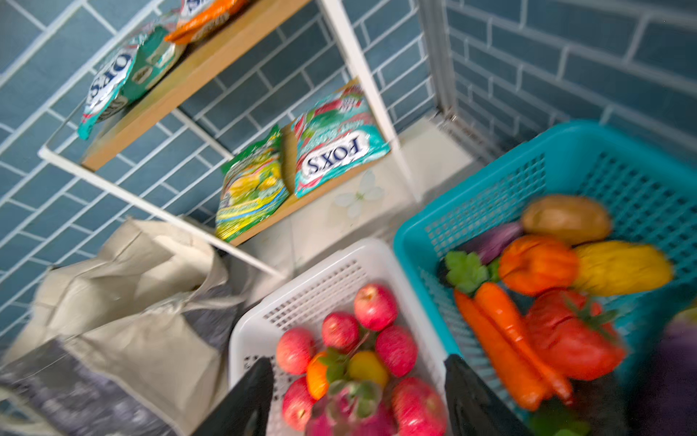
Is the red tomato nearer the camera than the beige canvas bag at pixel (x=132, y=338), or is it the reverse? the red tomato
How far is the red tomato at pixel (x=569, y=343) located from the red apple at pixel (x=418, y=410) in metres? roughly 0.156 metres
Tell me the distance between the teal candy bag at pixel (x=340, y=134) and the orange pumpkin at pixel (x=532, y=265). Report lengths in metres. roughly 0.267 metres
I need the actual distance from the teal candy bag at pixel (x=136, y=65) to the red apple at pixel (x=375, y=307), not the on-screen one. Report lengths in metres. roughly 0.354 metres
